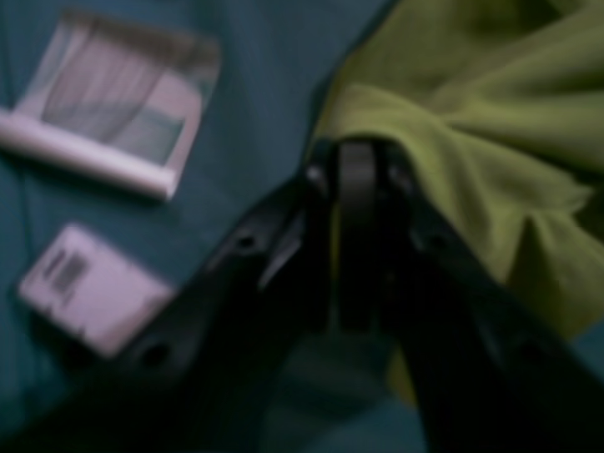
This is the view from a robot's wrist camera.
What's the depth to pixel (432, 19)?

Its depth is about 10.0 in.

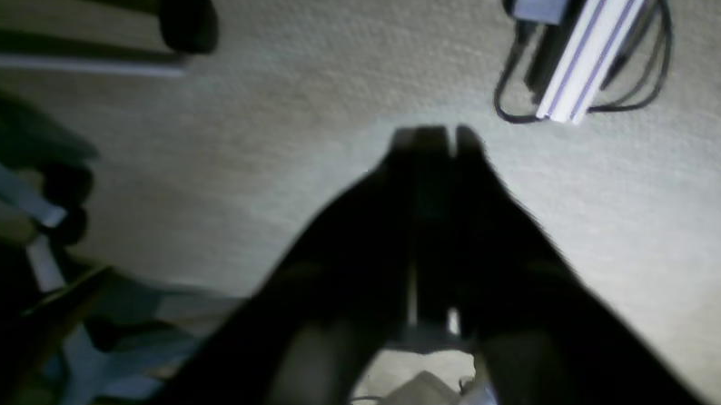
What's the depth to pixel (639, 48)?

Its depth is about 24.7 in.

